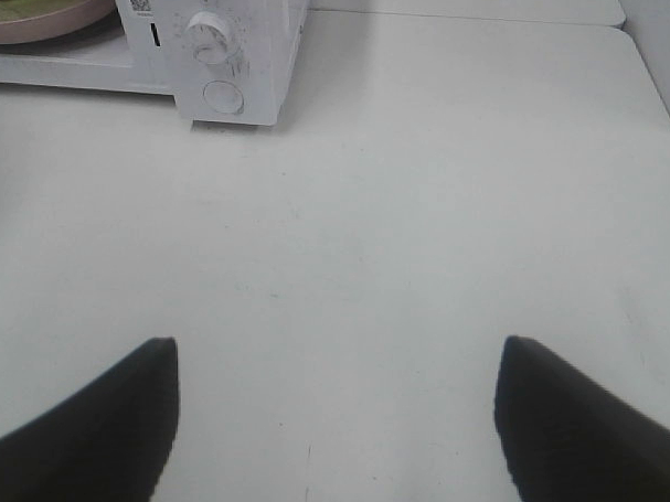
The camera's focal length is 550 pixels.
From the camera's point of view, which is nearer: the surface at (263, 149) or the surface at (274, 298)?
surface at (274, 298)
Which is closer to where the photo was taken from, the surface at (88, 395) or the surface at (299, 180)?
surface at (88, 395)
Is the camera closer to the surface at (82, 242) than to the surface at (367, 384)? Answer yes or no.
No.
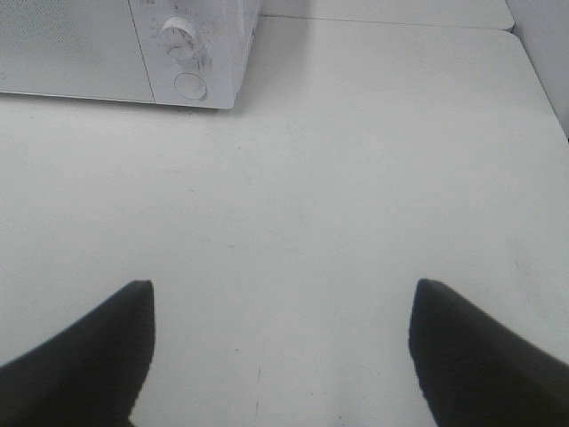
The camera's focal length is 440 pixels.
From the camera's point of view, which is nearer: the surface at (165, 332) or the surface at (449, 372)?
surface at (449, 372)
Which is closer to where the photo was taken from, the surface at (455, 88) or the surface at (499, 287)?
surface at (499, 287)
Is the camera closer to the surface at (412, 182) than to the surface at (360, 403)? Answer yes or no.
No.
